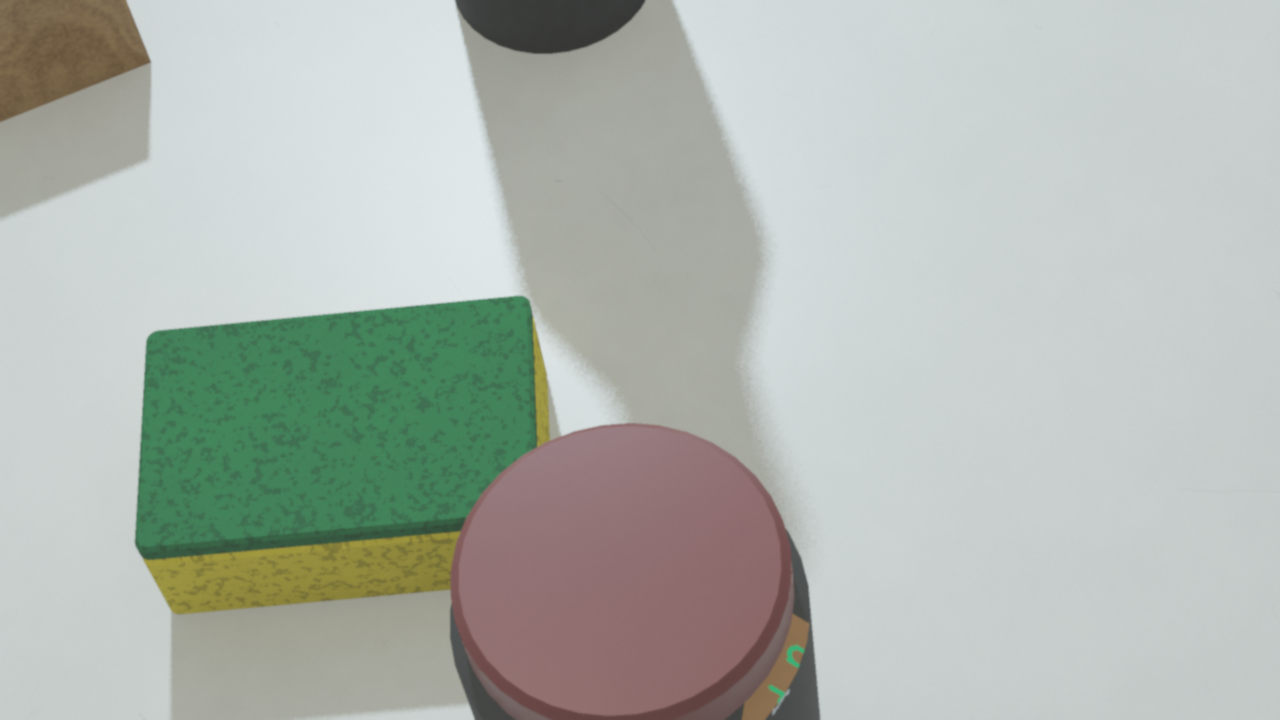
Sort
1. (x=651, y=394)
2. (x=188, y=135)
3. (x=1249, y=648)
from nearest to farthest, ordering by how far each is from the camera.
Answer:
1. (x=1249, y=648)
2. (x=651, y=394)
3. (x=188, y=135)

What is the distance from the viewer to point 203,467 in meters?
0.646

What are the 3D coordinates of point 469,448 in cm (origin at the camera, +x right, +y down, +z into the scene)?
(-4.2, 2.2, 64.1)

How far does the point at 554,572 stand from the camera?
0.522 metres

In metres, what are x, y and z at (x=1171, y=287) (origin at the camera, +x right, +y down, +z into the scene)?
(0.140, -0.019, 0.690)

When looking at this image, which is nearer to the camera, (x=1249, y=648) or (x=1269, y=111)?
(x=1249, y=648)

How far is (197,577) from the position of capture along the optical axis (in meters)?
0.648

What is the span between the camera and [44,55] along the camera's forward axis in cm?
74.4

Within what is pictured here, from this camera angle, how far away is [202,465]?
25.44 inches

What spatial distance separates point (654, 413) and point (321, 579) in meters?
0.098

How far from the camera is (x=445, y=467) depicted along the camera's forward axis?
639mm

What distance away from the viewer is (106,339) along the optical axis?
714 millimetres

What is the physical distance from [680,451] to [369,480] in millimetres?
129

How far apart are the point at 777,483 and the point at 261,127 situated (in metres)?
0.190

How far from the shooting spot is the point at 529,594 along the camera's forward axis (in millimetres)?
520

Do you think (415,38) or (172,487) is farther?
(415,38)

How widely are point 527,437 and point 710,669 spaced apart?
146 mm

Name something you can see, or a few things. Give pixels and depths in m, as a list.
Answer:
- sponge [329, 449]: 0.645 m
